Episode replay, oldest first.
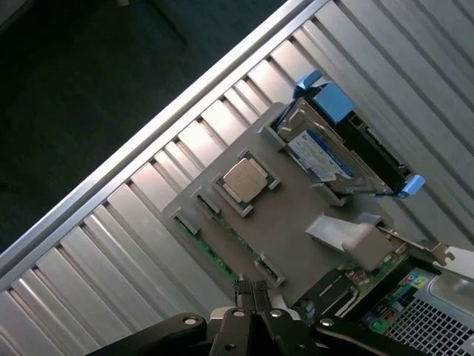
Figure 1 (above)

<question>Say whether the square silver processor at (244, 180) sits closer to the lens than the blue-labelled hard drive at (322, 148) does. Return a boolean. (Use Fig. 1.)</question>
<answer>False</answer>
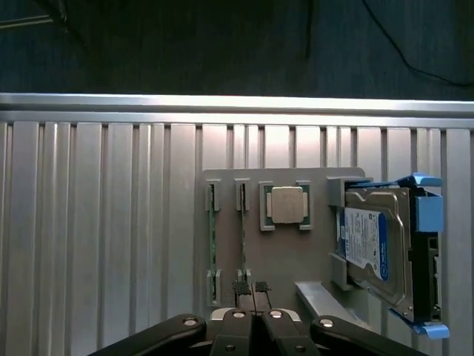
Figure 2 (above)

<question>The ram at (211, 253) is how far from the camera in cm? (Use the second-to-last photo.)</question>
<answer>34.4</answer>
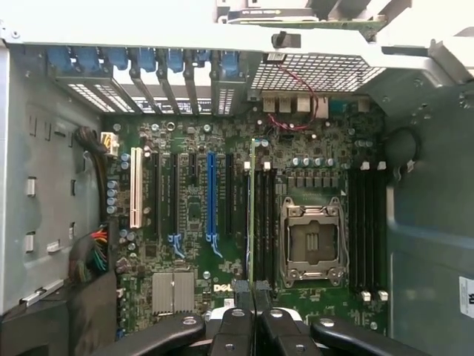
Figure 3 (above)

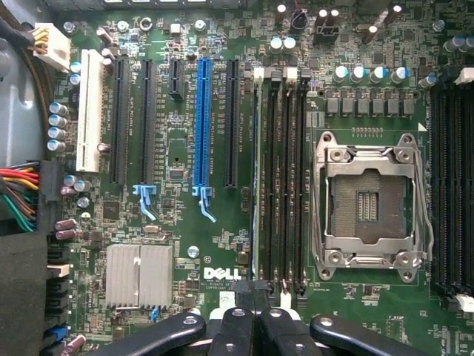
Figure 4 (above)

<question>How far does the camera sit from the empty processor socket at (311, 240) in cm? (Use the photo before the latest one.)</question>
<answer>33.4</answer>
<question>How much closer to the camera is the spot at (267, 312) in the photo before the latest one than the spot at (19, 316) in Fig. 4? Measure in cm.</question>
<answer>6.5</answer>
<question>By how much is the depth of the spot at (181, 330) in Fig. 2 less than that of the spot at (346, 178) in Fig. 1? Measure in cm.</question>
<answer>17.6</answer>
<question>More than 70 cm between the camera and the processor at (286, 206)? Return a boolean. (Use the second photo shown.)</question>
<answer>False</answer>
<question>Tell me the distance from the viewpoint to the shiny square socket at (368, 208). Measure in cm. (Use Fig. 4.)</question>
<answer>20.3</answer>
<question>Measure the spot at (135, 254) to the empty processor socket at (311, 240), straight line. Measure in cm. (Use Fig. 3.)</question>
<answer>19.9</answer>
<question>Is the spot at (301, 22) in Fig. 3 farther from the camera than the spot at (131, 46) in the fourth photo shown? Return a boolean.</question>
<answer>True</answer>
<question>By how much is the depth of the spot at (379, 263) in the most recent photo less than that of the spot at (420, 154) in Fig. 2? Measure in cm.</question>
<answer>18.0</answer>
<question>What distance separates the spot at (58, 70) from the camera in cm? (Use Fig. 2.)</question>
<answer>122.3</answer>
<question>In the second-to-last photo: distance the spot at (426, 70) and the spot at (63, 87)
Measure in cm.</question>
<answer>28.2</answer>
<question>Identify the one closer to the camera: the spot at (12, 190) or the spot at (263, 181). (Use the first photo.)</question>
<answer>spot at (263, 181)</answer>
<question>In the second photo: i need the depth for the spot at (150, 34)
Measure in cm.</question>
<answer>124.6</answer>
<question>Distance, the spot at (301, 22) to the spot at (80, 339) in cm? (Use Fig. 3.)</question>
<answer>33.3</answer>
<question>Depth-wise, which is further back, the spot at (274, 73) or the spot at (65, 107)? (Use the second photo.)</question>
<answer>spot at (274, 73)</answer>
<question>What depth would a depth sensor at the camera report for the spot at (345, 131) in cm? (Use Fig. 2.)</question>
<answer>37.6</answer>
